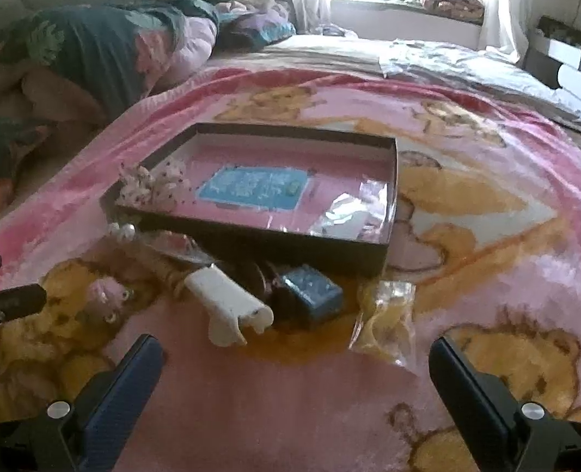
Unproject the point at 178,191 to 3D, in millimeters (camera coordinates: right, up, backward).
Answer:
(-120, 48, -341)

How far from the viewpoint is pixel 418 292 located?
0.871 ft

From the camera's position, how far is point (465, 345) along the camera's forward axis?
21.5 centimetres

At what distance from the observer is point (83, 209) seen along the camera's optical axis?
0.388 metres

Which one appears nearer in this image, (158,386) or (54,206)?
(158,386)

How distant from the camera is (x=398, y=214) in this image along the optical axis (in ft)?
1.157

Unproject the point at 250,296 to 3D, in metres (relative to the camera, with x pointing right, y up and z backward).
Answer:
(-0.026, -0.039, -0.212)

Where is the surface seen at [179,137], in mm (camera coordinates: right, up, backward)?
(-161, 144, -453)

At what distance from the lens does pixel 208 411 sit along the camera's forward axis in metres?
0.188

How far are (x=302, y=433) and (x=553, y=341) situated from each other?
22.1 centimetres

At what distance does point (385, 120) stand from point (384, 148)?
17.2 cm

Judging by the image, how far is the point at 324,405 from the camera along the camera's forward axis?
0.190 metres

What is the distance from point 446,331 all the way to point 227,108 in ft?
1.906

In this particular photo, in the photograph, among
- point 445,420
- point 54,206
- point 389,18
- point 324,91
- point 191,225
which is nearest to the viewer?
point 445,420

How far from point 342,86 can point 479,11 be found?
247.3cm

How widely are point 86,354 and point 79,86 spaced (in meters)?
0.560

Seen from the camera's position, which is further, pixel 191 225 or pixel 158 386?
pixel 191 225

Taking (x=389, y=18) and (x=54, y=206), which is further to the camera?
(x=389, y=18)

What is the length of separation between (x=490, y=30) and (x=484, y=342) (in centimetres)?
295.1

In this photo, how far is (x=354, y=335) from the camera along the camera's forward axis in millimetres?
229

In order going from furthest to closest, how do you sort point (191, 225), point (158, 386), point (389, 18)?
point (389, 18), point (191, 225), point (158, 386)

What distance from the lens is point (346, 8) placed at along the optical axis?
7.706 ft

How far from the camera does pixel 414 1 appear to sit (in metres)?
2.198
